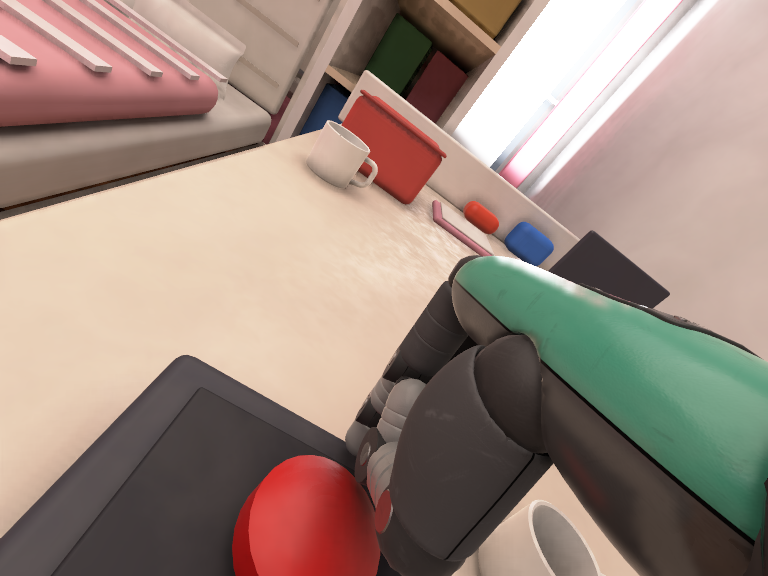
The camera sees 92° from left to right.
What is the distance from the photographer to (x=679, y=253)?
113.9 centimetres

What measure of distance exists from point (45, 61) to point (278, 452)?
1.01 m

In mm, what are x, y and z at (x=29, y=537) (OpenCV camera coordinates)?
(-110, 78, 115)

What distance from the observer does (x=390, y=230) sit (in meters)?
0.75

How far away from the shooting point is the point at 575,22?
6.609ft

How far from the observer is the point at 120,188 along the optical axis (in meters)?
0.36

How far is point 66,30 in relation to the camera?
2.970ft

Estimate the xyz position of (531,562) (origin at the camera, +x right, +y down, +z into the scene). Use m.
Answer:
(0.098, 0.183, 0.247)

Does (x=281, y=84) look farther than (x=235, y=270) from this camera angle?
Yes

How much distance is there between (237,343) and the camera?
301mm

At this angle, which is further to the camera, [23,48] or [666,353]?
[23,48]

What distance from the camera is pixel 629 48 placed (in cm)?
199.4

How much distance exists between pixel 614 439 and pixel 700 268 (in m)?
1.30

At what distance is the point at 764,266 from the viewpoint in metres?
0.90

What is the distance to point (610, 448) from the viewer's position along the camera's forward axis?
6.6 centimetres

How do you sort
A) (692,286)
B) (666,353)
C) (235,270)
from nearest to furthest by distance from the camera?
(666,353)
(235,270)
(692,286)

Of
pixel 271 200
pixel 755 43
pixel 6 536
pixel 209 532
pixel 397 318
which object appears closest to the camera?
pixel 6 536

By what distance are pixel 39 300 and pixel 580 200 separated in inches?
80.25

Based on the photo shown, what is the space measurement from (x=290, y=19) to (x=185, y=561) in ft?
7.20

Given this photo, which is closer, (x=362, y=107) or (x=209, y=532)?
(x=209, y=532)

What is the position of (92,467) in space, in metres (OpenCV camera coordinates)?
(-0.108, 0.066, 0.137)

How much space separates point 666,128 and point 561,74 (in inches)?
31.87

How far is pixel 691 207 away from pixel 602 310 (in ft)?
4.89
